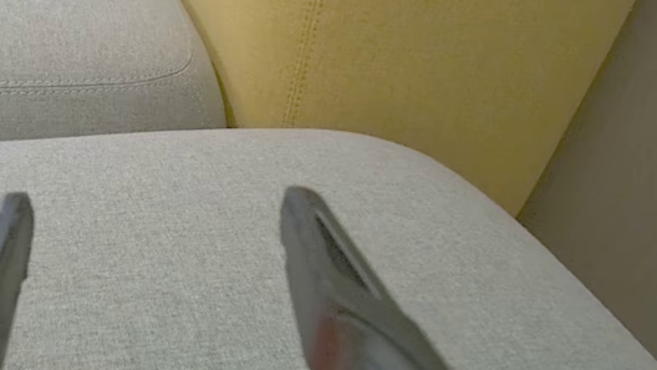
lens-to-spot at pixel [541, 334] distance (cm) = 30.4
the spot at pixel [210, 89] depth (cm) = 53.1
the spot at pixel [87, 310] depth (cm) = 22.9
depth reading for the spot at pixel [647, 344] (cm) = 62.0
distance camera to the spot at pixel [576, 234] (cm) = 66.0
